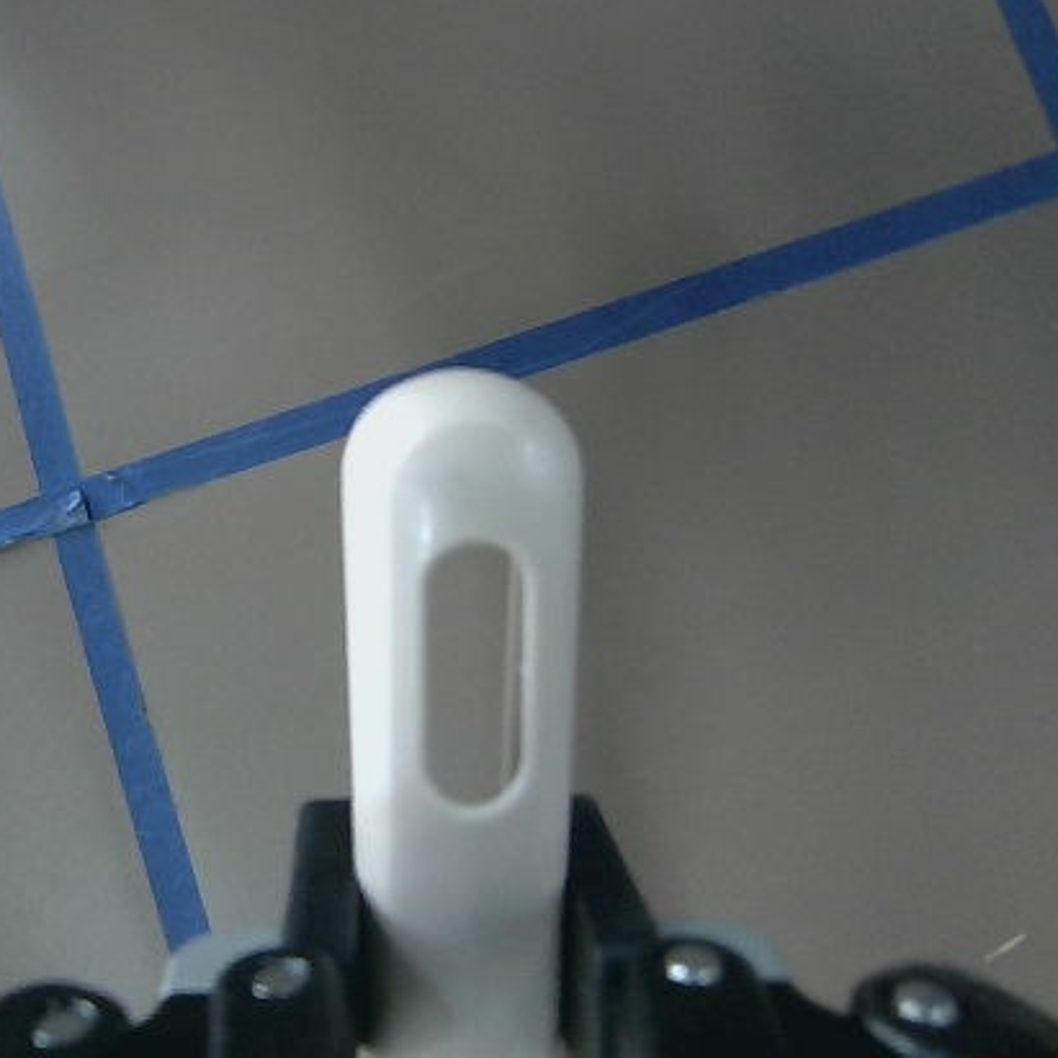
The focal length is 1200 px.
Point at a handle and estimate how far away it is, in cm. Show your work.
Location: (462, 459)
Edge pixels: (351, 714), (572, 714)
Size in the image = 572 - 351 = 221 px
True size: about 2.5 cm
Depth = focal length * true size / size in the image = 1200 * 2.5 / 221 = 13.6 cm
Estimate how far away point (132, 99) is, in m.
0.284
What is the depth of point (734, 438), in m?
0.265
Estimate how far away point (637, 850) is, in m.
0.256
